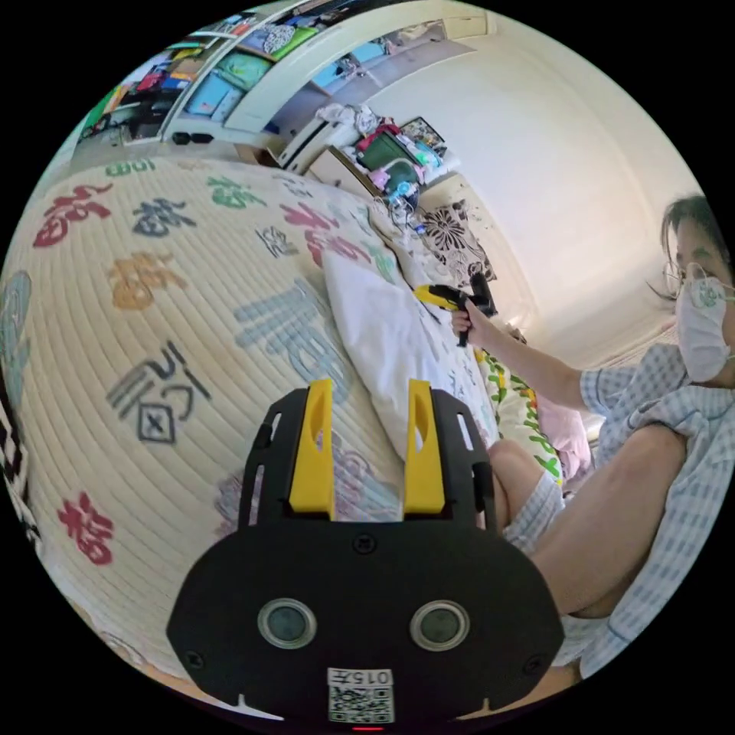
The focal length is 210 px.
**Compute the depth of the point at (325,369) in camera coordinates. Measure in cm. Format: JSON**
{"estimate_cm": 25.8}

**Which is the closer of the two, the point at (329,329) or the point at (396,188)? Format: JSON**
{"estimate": "point at (329,329)"}

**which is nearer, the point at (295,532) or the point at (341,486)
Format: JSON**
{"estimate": "point at (295,532)"}

